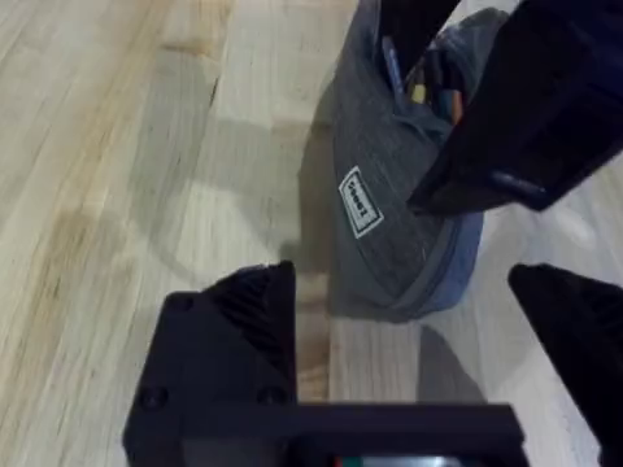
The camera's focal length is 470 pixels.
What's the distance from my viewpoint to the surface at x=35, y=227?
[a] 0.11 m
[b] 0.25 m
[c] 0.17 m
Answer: [b] 0.25 m
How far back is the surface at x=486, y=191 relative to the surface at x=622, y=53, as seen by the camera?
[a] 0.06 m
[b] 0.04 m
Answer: [b] 0.04 m
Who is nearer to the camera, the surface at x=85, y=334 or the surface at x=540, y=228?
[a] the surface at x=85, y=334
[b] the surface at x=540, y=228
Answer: [a] the surface at x=85, y=334
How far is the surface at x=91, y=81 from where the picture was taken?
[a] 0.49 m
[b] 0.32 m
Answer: [b] 0.32 m
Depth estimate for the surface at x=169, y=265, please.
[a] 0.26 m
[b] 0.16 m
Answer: [a] 0.26 m
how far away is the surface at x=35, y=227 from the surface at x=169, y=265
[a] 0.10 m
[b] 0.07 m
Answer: [b] 0.07 m
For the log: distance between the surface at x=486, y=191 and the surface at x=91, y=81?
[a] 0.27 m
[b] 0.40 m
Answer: [a] 0.27 m
